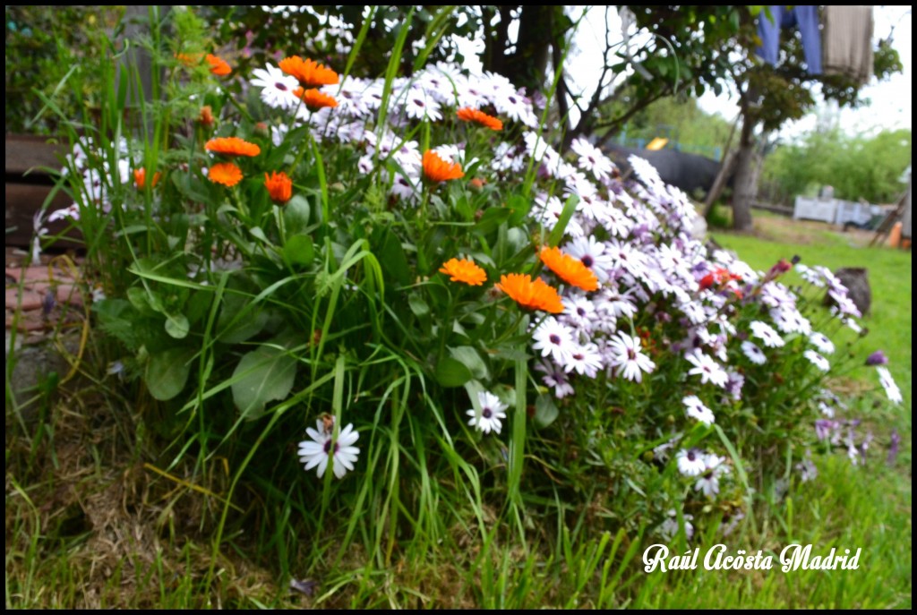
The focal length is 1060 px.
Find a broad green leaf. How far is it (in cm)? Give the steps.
Pixel: (262, 380)
Opposite edges: (238, 409), (285, 350)
Size in the image = √((285 - 238)² + (409 - 350)²) = 75 px
Physical size ≈ 10.6 cm
Distance from the camera = focal length · physical size / size in the image = 1060 · 10.6 / 75 = 149.8 cm
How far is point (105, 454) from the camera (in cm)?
161.9
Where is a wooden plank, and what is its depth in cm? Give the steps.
Pixel: (31, 154)
Opposite edges: (6, 154), (65, 153)
Size in the image = √((65 - 6)² + (154 - 153)²) = 59 px
Physical size ≈ 13.7 cm
Distance from the camera = focal length · physical size / size in the image = 1060 · 13.7 / 59 = 246.1 cm
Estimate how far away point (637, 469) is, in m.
1.648
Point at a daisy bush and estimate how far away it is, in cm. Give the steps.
Pixel: (441, 303)
Opposite edges: (68, 187), (870, 437)
Size in the image = √((870 - 68)² + (437 - 187)²) = 840 px
Physical size ≈ 129.9 cm
Distance from the camera = focal length · physical size / size in the image = 1060 · 129.9 / 840 = 163.9 cm
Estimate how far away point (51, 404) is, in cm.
165.7
